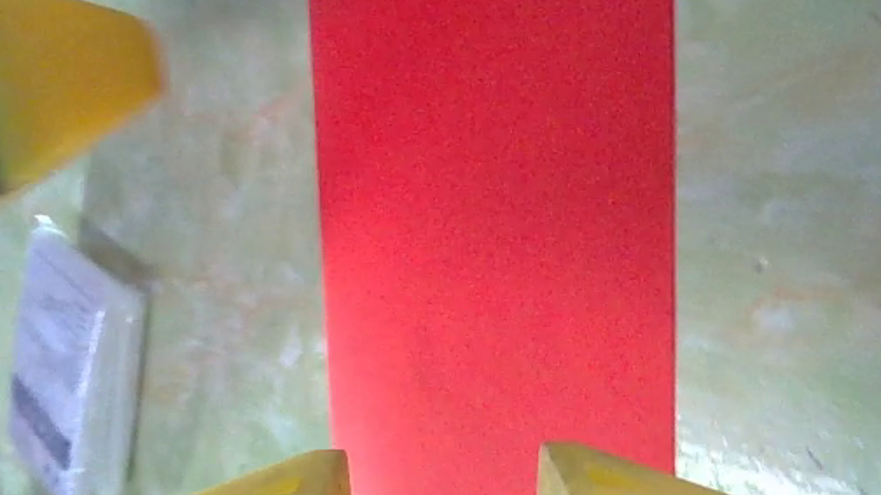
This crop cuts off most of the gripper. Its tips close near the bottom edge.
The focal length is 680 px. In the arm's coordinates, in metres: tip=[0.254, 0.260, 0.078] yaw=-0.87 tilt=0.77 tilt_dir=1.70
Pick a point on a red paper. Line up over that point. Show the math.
Red paper: pixel (493, 76)
Where the gripper would land: (639, 368)
Error right in the picture ≈ -0.034 m
Error up in the picture ≈ 0.064 m
Picture right, in the arm's axes = (cos(yaw), sin(yaw)) = (cos(-0.87), sin(-0.87)) = (0.645, -0.764)
Picture up, in the arm's axes = (-sin(yaw), cos(yaw)) = (0.764, 0.645)
Move = error right × picture right + error up × picture up = -0.034 × (0.645, -0.764) + 0.064 × (0.764, 0.645) = (0.027, 0.067) m
New position = tip + move = (0.254, 0.260) + (0.027, 0.067) = (0.281, 0.327) m
Length of the move = √(0.027² + 0.067²) = 0.072 m
Lined up before the move (within 0.02 m)? 0.072 ≥ 0.02, so no
